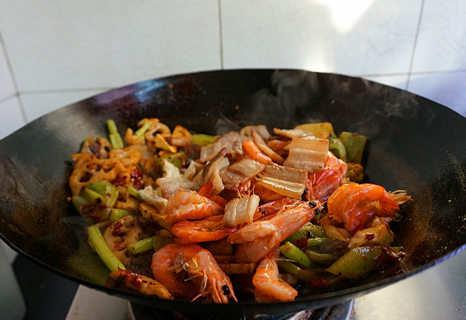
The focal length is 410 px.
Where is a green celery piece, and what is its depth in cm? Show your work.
Location: (356, 262)
Endpoints: (330, 273), (399, 247)
Size in the image = √((399 - 330)² + (273 - 247)²) = 74 px
Actual size ≈ 5.7 cm
Depth = focal length × actual size / size in the image = 410 × 5.7 / 74 = 31.6 cm
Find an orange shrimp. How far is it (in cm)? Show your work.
Location: (270, 232)
Endpoints: (236, 252), (319, 203)
Size in the image = √((319 - 236)² + (252 - 203)²) = 96 px
Actual size ≈ 7.4 cm
Depth = focal length × actual size / size in the image = 410 × 7.4 / 96 = 31.6 cm
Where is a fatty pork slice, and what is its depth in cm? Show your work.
Location: (283, 180)
Endpoints: (259, 175), (304, 184)
Size in the image = √((304 - 259)² + (184 - 175)²) = 46 px
Actual size ≈ 4.1 cm
Depth = focal length × actual size / size in the image = 410 × 4.1 / 46 = 36.5 cm
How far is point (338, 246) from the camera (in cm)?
34.8
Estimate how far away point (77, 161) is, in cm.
43.8
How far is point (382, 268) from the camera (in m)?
0.320
